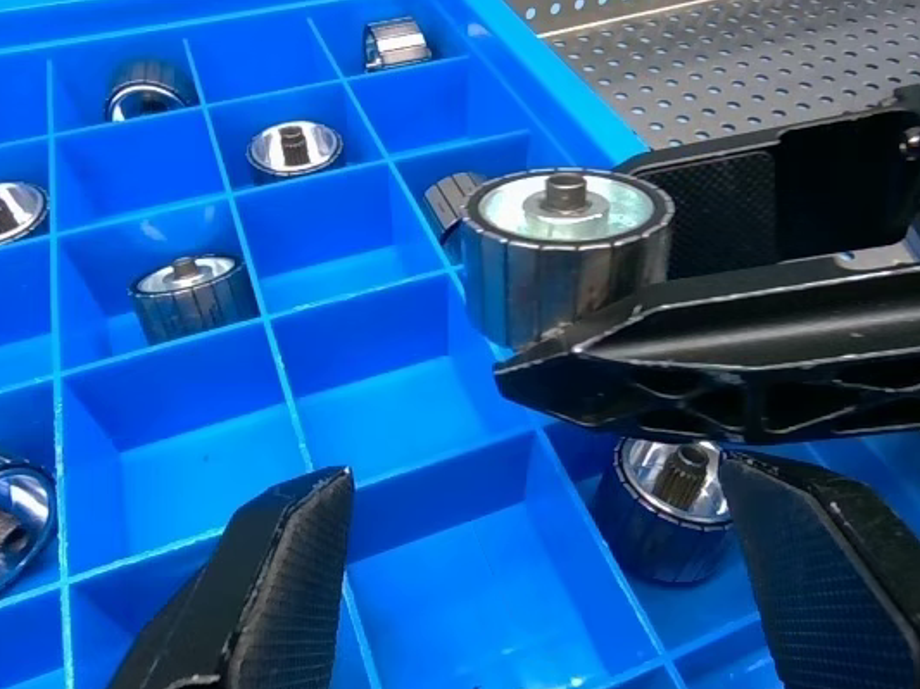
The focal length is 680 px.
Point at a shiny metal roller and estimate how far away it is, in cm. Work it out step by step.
Pixel: (561, 244)
Opposite edges: (467, 266), (671, 241)
Size in the image = sqrt((671 - 467)**2 + (266 - 241)**2) = 206 px
True size ~ 3.2 cm
Distance = focal length * true size / size in the image = 680 * 3.2 / 206 = 10.6 cm
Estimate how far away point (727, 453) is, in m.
0.10
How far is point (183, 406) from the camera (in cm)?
18.8
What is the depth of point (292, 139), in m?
0.24
